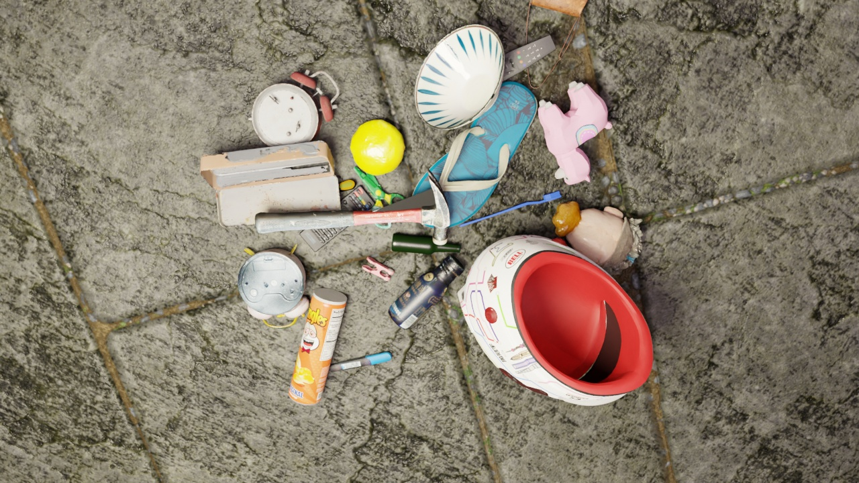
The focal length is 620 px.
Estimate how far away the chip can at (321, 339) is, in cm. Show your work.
Opposite edges: (332, 289), (303, 404)
Actual size across the line of sight ~ 22.0 cm
Apparent size = sqrt((332 - 303)**2 + (404 - 289)**2) = 119 px
Depth = focal length * actual size / apparent size = 620 * 22.0 / 119 = 114.6 cm
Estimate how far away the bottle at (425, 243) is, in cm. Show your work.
Opposite edges: (392, 241), (461, 248)
Actual size across the line of sight ~ 12.4 cm
Apparent size = sqrt((461 - 392)**2 + (248 - 241)**2) = 69 px
Depth = focal length * actual size / apparent size = 620 * 12.4 / 69 = 111.4 cm
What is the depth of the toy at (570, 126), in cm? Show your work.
Opposite edges: (574, 81), (574, 184)
Actual size across the line of sight ~ 17.5 cm
Apparent size = 184 - 81 = 103 px
Depth = focal length * actual size / apparent size = 620 * 17.5 / 103 = 105.3 cm
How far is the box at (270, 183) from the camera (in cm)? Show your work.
Opposite edges: (203, 177), (333, 157)
Actual size across the line of sight ~ 22.2 cm
Apparent size = sqrt((333 - 203)**2 + (177 - 157)**2) = 132 px
Depth = focal length * actual size / apparent size = 620 * 22.2 / 132 = 104.3 cm
